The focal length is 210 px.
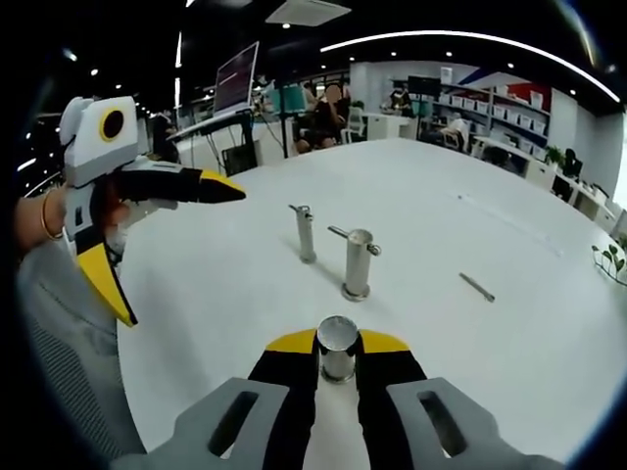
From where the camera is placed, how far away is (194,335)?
0.147 m

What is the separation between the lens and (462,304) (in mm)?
164

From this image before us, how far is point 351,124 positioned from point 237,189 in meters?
3.862

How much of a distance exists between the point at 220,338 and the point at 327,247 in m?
0.154

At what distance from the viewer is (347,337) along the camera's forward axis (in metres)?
0.094

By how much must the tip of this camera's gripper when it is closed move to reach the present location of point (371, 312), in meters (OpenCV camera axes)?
(0.035, 0.003, 0.044)

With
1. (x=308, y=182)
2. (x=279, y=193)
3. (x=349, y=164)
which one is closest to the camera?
(x=279, y=193)

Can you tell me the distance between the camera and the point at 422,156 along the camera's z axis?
0.623 metres

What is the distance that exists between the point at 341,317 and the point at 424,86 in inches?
168.47

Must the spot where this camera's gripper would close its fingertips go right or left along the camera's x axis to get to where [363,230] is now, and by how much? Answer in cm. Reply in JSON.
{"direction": "right", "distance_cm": 2.4}

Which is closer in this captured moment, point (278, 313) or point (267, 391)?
point (267, 391)

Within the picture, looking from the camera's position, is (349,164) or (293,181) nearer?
(293,181)

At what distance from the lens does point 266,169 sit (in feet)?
1.669

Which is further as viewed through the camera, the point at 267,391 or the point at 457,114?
the point at 457,114

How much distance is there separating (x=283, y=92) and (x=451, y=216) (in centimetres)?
180.4

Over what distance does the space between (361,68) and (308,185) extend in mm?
5948

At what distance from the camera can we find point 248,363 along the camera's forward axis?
0.131 m

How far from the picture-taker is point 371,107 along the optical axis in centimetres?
455.5

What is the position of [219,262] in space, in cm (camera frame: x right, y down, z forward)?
(-12.9, 2.9, 22.7)

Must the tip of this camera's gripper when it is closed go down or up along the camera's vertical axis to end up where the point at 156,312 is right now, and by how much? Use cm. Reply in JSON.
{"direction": "down", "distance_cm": 2.0}

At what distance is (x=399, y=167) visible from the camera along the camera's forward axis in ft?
1.615

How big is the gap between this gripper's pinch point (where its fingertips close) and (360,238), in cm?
7.0

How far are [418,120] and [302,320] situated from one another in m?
4.073

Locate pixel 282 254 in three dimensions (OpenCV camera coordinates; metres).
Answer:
(-0.051, 0.018, 0.238)

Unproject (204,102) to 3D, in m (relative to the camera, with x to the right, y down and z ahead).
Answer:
(-2.932, -3.283, 3.513)

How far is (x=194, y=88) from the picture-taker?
10.449 feet

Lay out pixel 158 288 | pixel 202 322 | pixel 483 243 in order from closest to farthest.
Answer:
pixel 202 322
pixel 158 288
pixel 483 243
